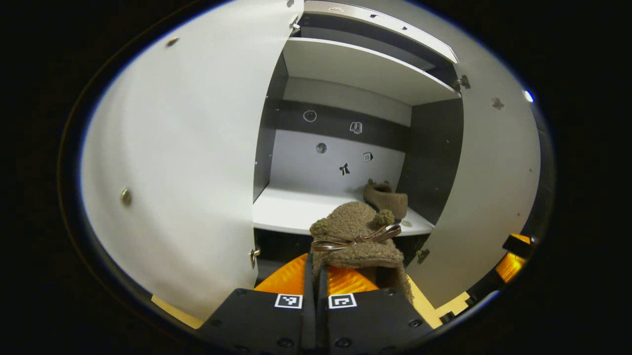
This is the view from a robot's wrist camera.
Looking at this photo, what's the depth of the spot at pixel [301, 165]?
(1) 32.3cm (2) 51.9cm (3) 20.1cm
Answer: 2
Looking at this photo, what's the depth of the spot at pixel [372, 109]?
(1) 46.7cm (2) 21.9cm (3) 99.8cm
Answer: 1
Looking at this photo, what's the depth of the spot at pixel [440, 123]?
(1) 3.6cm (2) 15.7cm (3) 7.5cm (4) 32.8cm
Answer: 4
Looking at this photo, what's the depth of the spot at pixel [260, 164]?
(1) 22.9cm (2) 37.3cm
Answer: 2
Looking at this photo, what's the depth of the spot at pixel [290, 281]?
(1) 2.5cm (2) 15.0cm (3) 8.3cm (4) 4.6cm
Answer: 3
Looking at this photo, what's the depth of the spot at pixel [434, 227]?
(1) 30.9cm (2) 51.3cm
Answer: 1
